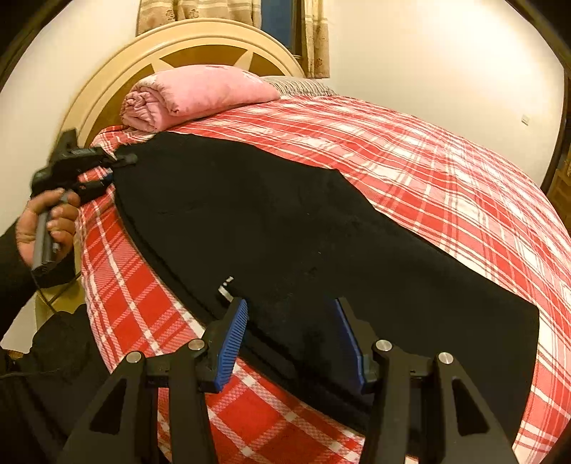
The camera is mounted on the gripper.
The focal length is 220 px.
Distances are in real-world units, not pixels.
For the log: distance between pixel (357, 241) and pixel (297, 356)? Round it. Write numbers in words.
eleven centimetres
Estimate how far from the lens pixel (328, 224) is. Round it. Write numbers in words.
twenty-one centimetres
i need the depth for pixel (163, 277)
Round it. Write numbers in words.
eighteen centimetres
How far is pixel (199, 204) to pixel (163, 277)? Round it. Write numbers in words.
eight centimetres
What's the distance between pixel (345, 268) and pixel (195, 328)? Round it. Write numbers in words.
thirteen centimetres
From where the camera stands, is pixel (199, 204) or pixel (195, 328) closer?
pixel (195, 328)
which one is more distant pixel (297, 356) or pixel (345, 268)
pixel (345, 268)
